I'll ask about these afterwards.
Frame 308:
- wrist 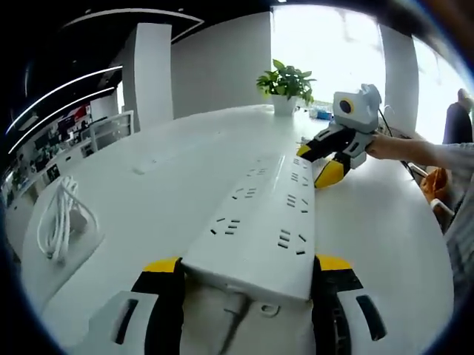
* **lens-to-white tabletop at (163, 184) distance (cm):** 21
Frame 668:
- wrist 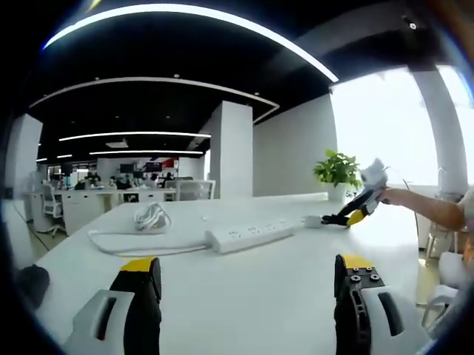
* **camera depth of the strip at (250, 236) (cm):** 30
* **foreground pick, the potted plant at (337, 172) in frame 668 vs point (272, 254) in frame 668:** point (272, 254) in frame 668
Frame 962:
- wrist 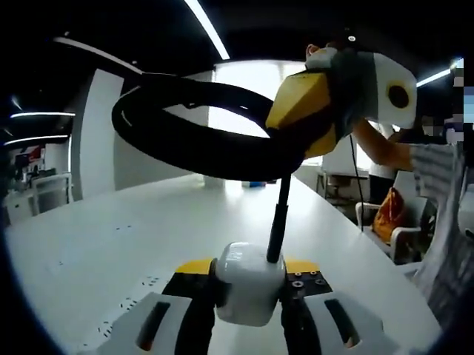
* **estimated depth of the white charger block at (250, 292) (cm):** 7
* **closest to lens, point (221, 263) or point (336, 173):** point (221, 263)
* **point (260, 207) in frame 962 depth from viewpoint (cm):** 53
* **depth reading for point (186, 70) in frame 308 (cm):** 228
